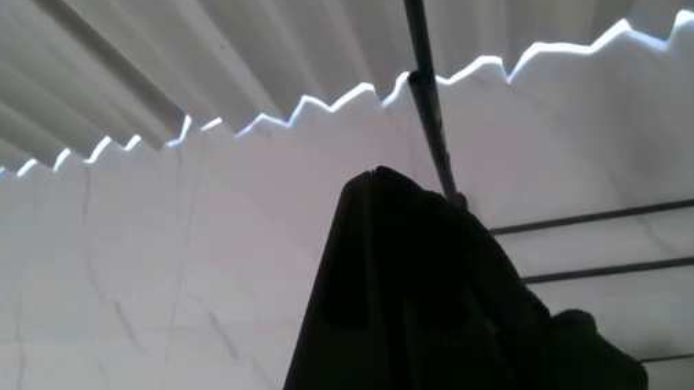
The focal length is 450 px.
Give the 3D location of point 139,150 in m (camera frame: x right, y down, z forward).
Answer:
(-0.806, -0.173, 1.720)

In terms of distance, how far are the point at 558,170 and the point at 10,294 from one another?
74.94 inches

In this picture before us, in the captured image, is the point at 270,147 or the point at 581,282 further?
the point at 270,147

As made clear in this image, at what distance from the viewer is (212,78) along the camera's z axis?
1395 mm

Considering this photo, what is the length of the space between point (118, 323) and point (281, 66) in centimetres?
96.6

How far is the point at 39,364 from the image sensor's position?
1435 millimetres

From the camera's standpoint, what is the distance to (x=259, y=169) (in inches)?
59.60

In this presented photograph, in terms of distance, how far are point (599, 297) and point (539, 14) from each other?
2.473 feet

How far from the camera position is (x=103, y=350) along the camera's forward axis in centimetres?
138.5

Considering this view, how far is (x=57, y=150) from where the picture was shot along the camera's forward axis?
1754 millimetres

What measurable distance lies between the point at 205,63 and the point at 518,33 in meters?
0.911

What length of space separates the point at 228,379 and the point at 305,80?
3.036 feet

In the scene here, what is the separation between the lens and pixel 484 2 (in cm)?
118.9

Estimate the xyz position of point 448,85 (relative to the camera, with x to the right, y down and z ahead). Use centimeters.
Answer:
(32.0, -34.6, 143.2)

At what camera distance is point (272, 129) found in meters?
1.566

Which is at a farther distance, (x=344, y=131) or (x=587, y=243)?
(x=344, y=131)

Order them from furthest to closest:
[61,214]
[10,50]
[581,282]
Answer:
1. [61,214]
2. [10,50]
3. [581,282]

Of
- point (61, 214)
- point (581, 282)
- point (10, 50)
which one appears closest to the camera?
point (581, 282)

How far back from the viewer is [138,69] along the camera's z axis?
1.338 m

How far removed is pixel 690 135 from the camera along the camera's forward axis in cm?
116.1

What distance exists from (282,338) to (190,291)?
1.176 feet

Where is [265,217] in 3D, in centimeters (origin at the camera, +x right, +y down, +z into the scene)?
(-26.0, 7.3, 142.5)
